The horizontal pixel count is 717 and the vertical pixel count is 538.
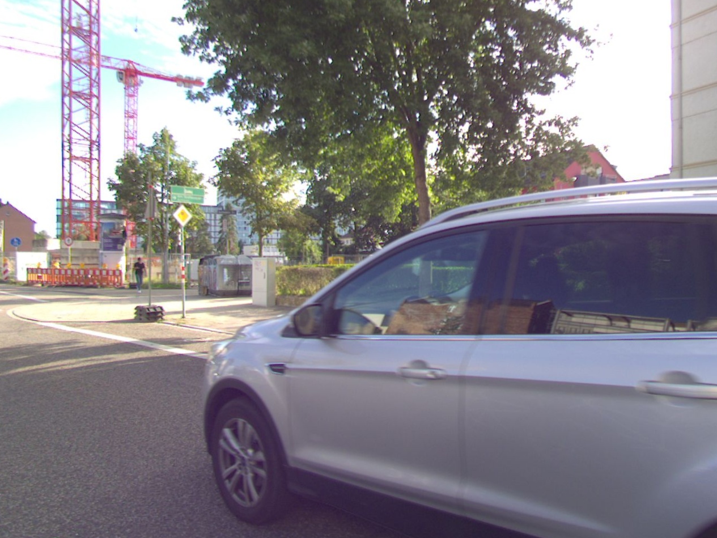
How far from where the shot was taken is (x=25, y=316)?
1574 cm

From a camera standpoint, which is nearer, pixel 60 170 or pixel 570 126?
pixel 570 126

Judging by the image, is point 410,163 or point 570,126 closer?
point 570,126

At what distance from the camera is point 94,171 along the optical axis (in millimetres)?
43345

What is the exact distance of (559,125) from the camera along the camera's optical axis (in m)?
10.4

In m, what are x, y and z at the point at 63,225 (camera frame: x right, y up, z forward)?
(-21.29, 3.09, 43.38)

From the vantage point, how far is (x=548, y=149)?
10.8m

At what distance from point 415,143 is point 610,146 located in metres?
4.69

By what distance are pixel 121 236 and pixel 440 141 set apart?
2866 cm

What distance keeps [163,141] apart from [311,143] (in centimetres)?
2675

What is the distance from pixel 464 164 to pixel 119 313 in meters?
10.1

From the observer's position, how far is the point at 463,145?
1154 centimetres

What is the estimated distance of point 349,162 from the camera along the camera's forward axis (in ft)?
41.4

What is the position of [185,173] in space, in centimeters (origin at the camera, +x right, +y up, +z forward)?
(-1036, 566, 3532)

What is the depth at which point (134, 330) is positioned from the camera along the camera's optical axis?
478 inches

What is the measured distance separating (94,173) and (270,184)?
21.5m

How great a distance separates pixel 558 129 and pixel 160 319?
33.1 feet

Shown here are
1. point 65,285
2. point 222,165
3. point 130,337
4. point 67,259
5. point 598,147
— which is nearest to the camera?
point 130,337

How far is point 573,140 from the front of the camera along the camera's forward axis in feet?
34.8

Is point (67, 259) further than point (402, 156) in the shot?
Yes

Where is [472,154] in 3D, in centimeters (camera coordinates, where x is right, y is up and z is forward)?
(272, 263, 1310)

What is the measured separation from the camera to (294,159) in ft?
40.2

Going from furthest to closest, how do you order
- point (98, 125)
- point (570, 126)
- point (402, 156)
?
point (98, 125)
point (402, 156)
point (570, 126)
